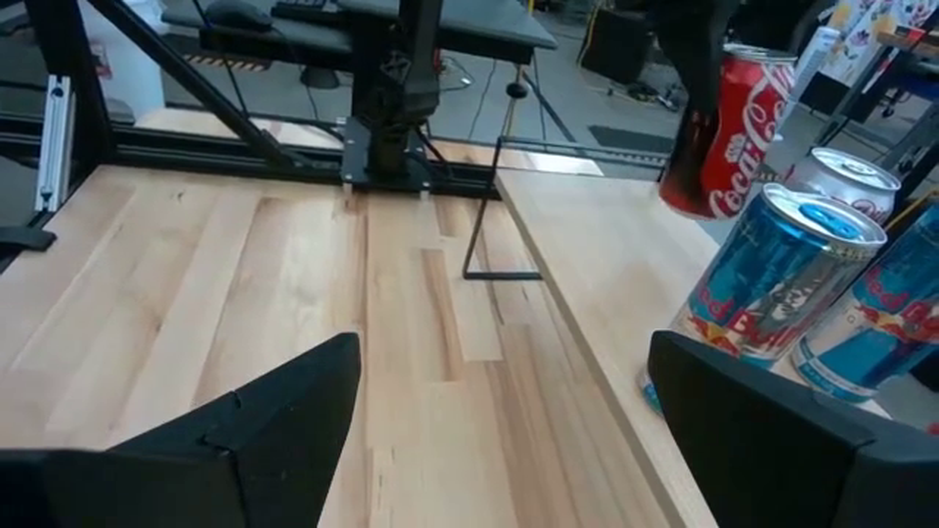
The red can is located 312 millimeters from the end effector's fingertips.
